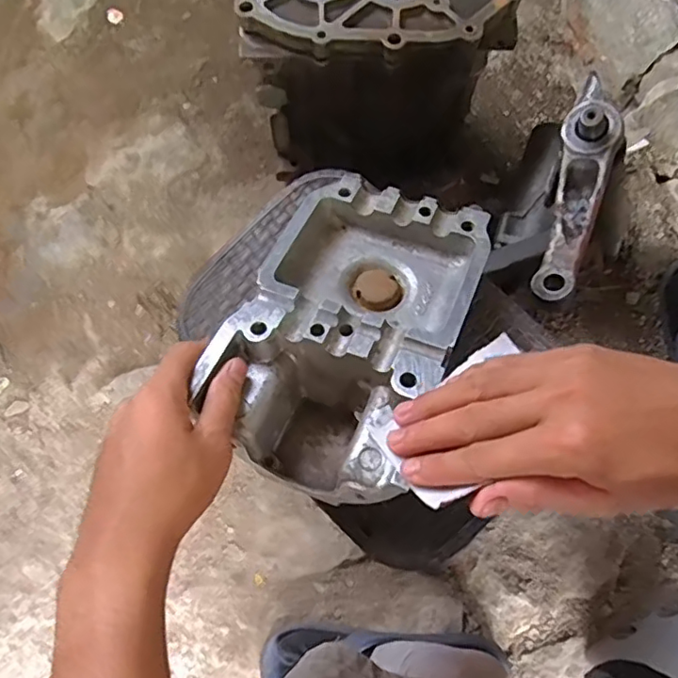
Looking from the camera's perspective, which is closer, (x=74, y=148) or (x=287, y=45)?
(x=287, y=45)

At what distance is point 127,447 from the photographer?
295 mm

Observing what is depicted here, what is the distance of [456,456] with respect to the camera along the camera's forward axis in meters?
0.285

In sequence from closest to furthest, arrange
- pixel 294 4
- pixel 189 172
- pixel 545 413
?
pixel 545 413, pixel 294 4, pixel 189 172

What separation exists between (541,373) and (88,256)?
2.177 ft

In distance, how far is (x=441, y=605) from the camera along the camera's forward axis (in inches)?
25.02

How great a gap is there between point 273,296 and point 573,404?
0.641ft

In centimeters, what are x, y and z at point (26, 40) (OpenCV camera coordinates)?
(-45.4, -43.5, 85.3)

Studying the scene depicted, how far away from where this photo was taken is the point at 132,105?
2.718 feet

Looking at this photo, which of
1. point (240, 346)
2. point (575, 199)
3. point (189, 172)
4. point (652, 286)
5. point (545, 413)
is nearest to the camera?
point (545, 413)

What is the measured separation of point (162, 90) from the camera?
0.830 meters

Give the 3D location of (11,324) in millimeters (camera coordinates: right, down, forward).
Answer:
(-424, -19, 761)

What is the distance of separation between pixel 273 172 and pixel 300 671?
0.576 metres

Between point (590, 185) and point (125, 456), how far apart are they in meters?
0.399

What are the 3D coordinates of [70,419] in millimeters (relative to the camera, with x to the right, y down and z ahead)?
(-336, 101, 734)

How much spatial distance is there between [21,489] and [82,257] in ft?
0.983

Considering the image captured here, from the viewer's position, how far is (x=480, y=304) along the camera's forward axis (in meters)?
0.417

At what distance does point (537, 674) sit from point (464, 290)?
45.9 cm

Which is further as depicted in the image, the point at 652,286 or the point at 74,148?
the point at 74,148

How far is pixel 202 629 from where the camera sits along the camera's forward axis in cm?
66.0

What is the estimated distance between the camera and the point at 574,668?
0.601 m

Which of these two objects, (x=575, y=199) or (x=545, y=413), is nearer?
(x=545, y=413)

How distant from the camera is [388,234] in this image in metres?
0.428
